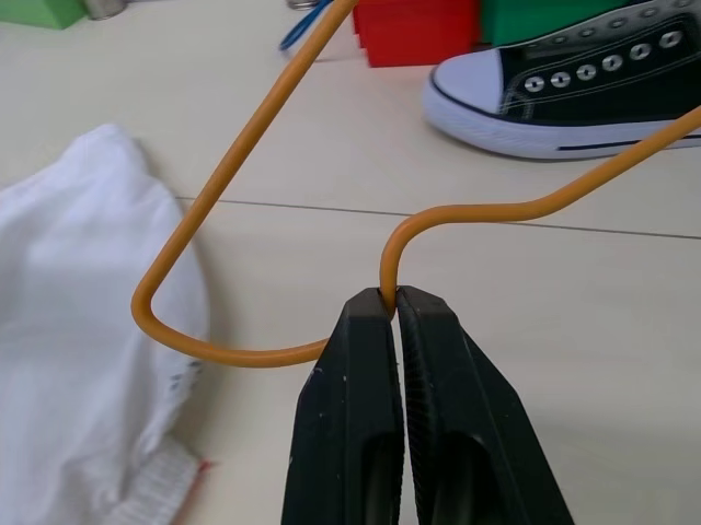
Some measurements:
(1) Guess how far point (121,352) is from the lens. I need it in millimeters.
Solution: Approximately 219 mm
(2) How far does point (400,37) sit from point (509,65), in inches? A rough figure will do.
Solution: Approximately 5 in
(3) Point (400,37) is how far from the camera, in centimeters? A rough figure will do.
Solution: Approximately 40 cm
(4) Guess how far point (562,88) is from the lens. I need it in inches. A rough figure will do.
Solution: Approximately 12 in
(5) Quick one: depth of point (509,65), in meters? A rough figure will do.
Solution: Approximately 0.31 m
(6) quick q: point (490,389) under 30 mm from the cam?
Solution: No
